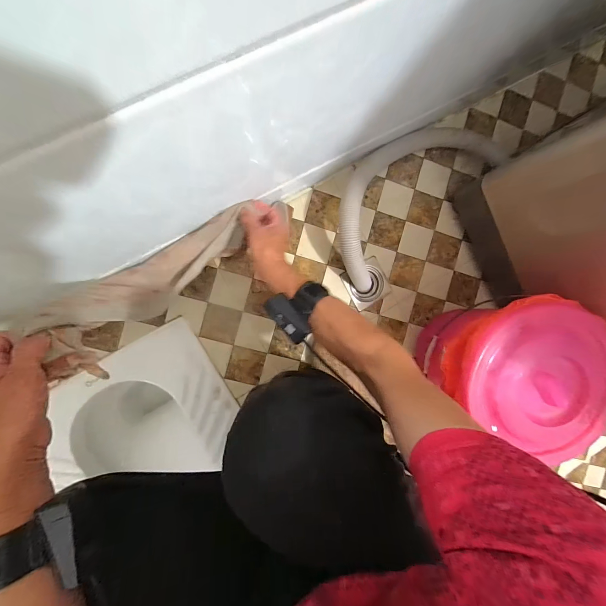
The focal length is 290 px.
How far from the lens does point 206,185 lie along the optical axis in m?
0.36

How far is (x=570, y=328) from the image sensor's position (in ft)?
1.37

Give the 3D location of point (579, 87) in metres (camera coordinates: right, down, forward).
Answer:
(0.650, -0.506, 0.674)

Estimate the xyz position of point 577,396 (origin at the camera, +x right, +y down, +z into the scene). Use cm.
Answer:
(40.2, 13.7, 42.0)

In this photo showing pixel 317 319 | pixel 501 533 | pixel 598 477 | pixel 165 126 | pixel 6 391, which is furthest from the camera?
pixel 598 477

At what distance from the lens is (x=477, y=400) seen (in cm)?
42.7

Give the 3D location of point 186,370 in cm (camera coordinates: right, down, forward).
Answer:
(-24.0, 13.8, 58.9)

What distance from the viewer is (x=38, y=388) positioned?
25.8 centimetres

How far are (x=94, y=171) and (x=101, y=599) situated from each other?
0.42m

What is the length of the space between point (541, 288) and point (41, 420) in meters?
0.92

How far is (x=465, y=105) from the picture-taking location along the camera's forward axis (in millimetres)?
648

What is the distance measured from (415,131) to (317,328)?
48.2cm

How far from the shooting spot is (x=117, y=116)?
0.628ft

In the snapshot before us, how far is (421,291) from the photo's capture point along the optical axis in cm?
65.2

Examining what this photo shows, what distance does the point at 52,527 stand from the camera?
0.23 metres

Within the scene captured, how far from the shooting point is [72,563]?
231 millimetres

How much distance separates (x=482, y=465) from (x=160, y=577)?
15.26 inches

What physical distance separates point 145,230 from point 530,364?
1.960 feet

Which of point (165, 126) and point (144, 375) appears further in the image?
point (144, 375)

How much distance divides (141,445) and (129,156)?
27.72 inches

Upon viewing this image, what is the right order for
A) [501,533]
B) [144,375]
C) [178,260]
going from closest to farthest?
[501,533]
[178,260]
[144,375]

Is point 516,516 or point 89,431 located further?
point 89,431
